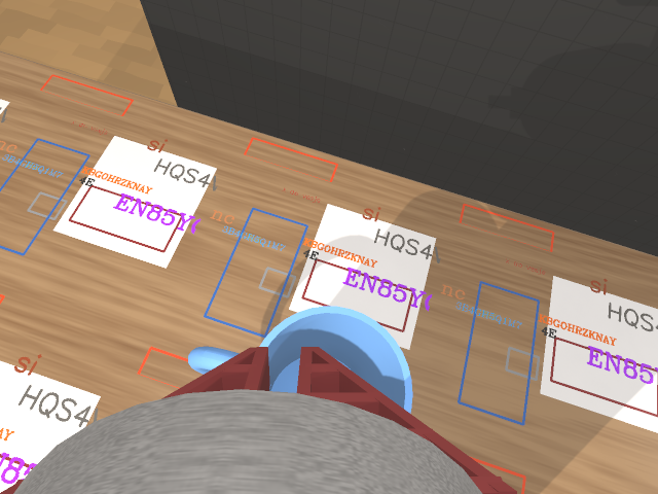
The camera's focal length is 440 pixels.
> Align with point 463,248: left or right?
It's right for point 463,248.
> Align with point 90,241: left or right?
It's left for point 90,241.
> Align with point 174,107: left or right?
It's left for point 174,107.
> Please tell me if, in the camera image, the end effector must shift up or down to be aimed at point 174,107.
Up, toward point 174,107.
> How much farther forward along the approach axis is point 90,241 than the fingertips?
I'd say 7.5 inches.
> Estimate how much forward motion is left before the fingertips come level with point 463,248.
I'd say 8.0 inches.
